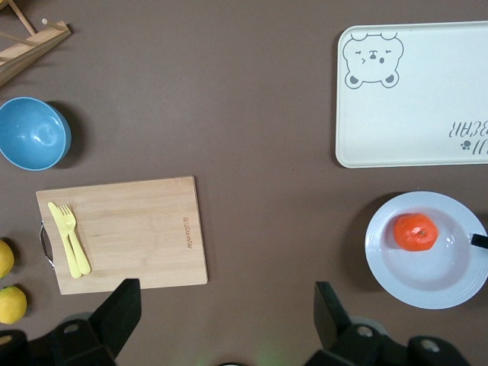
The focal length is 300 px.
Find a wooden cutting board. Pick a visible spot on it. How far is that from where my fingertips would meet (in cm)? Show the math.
Where the fingertips would meet: pixel (227, 298), depth ≈ 16.4 cm
Wooden cutting board: pixel (138, 228), depth ≈ 62.1 cm
Ahead = object depth - fingertip depth = 62.1 - 16.4 = 45.7 cm
Right of the fingertips ≈ -21.7 cm
Down from the fingertips ≈ 2.6 cm
Distance = sqrt(ahead^2 + right^2 + down^2) = sqrt(45.7^2 + (-21.7)^2 + 2.6^2) = 50.7 cm
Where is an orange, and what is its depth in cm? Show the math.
Position in the image: (415, 232)
Edge pixels: (415, 213), (415, 251)
Apparent size = 251 - 213 = 38 px
Real size ≈ 7.9 cm
Distance = focal length * real size / apparent size = 300 * 7.9 / 38 = 62.4 cm
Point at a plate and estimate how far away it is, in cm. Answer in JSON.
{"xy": [439, 277], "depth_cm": 65.1}
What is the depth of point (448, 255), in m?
0.641
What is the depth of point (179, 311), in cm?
67.3
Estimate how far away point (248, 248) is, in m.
0.642
